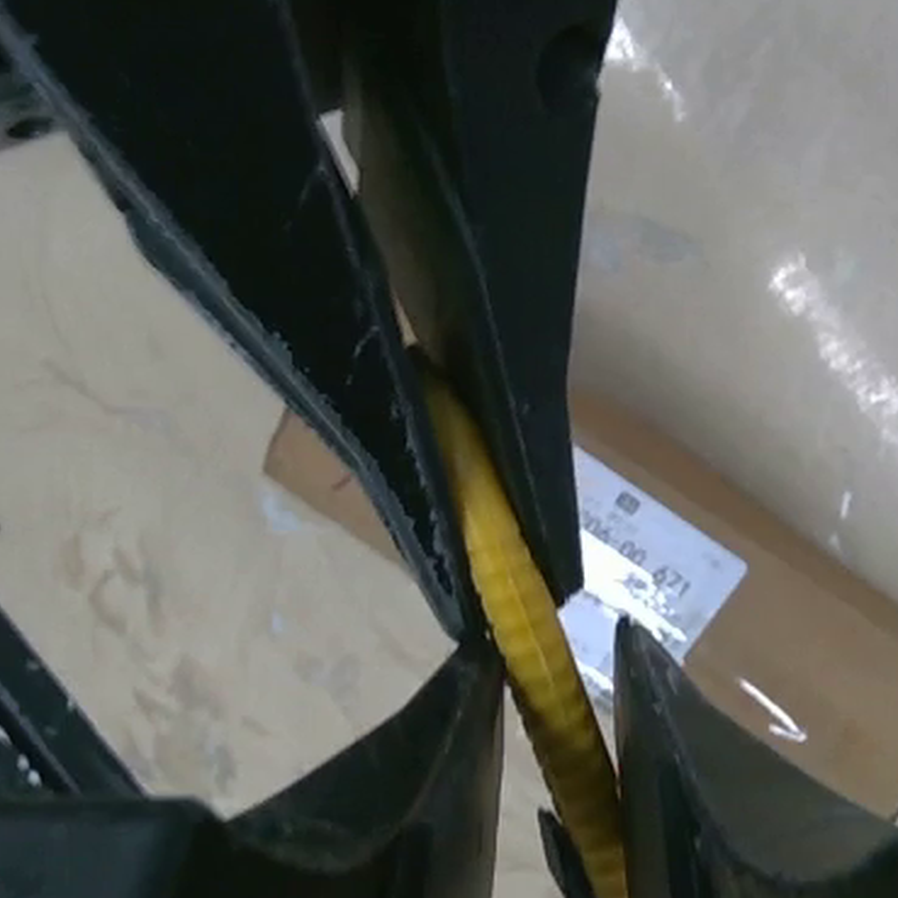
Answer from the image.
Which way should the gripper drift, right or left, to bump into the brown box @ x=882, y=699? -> Right.
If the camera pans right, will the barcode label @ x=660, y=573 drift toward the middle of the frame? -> Yes.
